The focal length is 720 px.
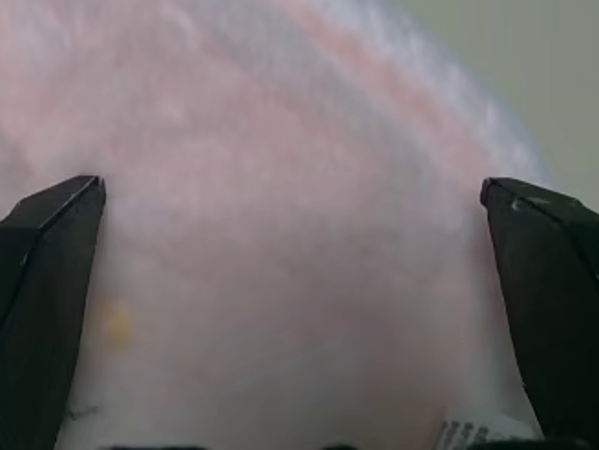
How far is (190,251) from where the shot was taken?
0.429 feet

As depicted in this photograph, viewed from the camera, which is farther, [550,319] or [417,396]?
[417,396]

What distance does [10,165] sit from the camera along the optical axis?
124 millimetres

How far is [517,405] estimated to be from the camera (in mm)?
146

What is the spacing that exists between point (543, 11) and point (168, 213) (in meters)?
0.111

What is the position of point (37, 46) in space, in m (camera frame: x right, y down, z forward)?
(-0.051, -0.034, 0.132)

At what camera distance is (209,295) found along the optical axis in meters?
0.130

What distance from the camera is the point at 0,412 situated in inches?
3.08

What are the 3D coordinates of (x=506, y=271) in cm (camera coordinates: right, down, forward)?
(3.3, 0.7, 12.0)

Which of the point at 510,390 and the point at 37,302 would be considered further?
the point at 510,390

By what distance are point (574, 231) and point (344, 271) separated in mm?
49

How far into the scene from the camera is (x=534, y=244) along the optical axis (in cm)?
11.0

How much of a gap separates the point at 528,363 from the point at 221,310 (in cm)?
5.1

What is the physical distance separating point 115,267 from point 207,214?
0.020 m

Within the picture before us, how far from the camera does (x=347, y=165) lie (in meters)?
0.148

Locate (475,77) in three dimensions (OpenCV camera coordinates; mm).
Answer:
(40, -34, 168)

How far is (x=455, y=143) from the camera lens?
0.160 meters

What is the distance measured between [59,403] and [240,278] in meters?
0.043

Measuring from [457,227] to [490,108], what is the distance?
0.104 ft

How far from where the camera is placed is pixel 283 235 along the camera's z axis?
13.8 centimetres

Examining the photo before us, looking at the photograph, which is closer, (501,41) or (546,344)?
(546,344)

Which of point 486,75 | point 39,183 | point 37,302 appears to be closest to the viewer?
point 37,302

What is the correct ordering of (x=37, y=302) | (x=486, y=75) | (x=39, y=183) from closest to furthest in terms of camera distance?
(x=37, y=302) < (x=39, y=183) < (x=486, y=75)
